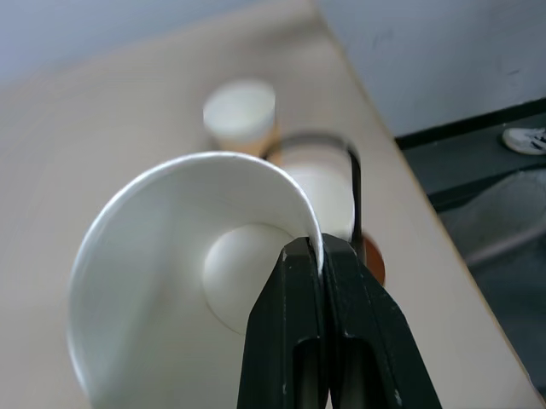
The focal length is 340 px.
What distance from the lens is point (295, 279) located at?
0.071 metres

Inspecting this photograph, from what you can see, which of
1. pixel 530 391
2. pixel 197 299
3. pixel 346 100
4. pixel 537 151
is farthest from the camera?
pixel 537 151

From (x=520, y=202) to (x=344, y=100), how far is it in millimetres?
259

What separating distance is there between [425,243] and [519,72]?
3.228ft

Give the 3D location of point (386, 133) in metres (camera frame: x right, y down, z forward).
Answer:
(0.122, -0.078, 0.361)

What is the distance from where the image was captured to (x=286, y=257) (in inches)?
3.04

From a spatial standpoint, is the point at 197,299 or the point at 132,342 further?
the point at 197,299

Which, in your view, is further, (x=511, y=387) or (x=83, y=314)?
(x=511, y=387)

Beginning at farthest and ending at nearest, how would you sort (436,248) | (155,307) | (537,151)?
(537,151), (436,248), (155,307)

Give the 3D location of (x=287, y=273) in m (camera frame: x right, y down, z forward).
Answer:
(0.003, 0.015, 0.073)

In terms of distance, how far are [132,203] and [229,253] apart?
0.058 metres

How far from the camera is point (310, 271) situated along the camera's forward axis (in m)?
0.073

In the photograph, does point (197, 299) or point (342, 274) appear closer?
point (342, 274)

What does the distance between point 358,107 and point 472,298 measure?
0.234 meters

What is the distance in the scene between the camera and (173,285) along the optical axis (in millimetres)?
129

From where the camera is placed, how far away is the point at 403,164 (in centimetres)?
33.6

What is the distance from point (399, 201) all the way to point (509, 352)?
14.3 cm

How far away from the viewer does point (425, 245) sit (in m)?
0.288

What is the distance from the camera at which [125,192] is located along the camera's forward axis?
91 mm

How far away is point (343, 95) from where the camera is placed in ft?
1.325

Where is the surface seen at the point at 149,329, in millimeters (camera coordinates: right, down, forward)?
(-40, 40, 108)

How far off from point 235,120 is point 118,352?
0.256 meters

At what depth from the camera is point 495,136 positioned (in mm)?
1113
